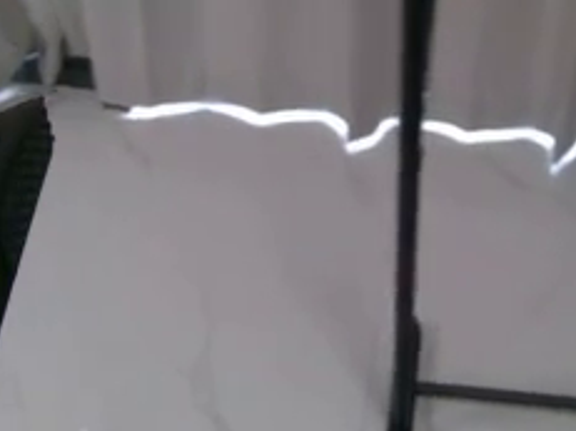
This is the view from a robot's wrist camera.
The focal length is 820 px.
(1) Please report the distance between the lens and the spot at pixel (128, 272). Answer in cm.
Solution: Around 146.7 centimetres.
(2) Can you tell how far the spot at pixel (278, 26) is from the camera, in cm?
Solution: Around 164.1 centimetres.
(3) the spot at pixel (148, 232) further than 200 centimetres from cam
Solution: Nope.
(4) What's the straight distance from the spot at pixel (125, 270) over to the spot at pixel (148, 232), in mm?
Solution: Around 96 millimetres.
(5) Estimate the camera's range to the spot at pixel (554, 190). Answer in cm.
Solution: Around 159.8 centimetres.
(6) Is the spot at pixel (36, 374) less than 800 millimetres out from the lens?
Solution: Nope.
